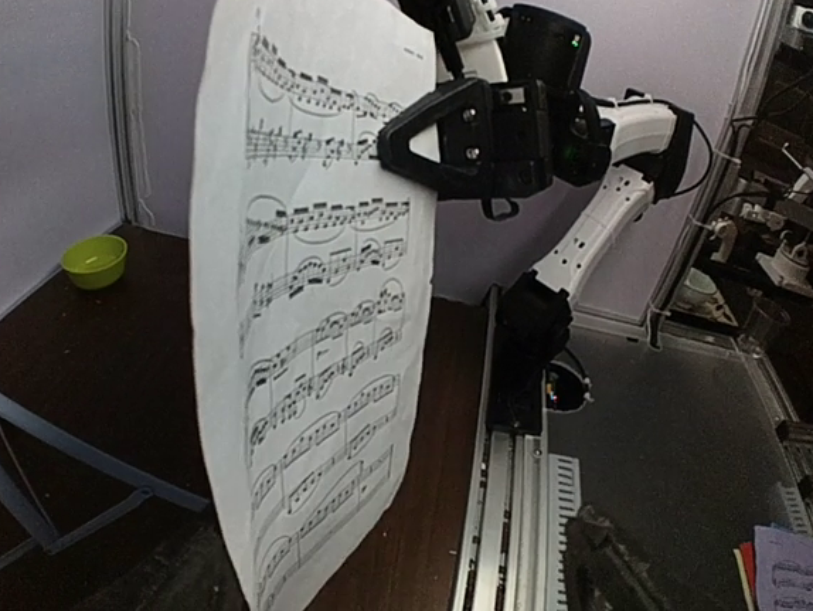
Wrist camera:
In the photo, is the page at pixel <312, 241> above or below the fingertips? Above.
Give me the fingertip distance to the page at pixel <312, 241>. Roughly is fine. About 10 centimeters.
